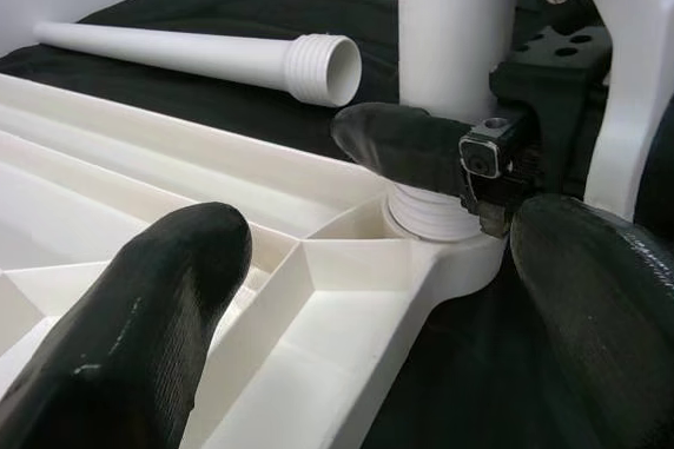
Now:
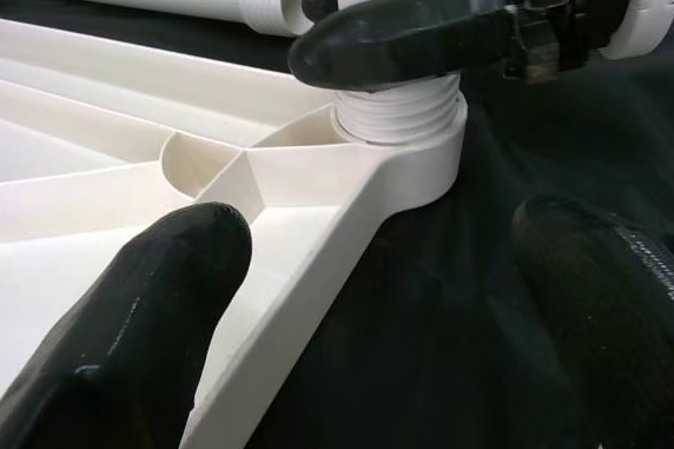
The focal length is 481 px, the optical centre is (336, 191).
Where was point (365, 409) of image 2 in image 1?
out of view
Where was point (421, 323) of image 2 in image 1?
[476, 417]
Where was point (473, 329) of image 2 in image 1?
[529, 426]
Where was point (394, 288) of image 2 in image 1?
[446, 377]
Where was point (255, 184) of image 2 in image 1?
[309, 266]
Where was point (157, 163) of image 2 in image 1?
hidden
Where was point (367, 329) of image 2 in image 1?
[421, 421]
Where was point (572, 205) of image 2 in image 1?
on the gripper
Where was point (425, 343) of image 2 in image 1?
[482, 440]
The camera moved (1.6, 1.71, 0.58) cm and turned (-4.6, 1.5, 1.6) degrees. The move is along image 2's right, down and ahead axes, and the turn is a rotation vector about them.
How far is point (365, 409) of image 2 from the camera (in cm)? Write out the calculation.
In image 1: out of view, so can't triangulate
Depth: about 14.2 cm
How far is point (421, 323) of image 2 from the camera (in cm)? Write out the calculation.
In image 1: (476, 417)
Lens distortion: small
Without the rotation = (476, 417) rotated by (4.6, -1.5, -1.6) degrees = (464, 366)
Disparity in x = 464 - 421 = 43 px
Pixels from centre = 464 - 336 = 128 px
Depth = (focal length * move right - pixels from centre * move ahead) / disparity = (481 * 1.6 - 128 * 0.58) / 43 = (769.6 - 74.24) / 43 = 695.36 / 43 = 16.2 cm
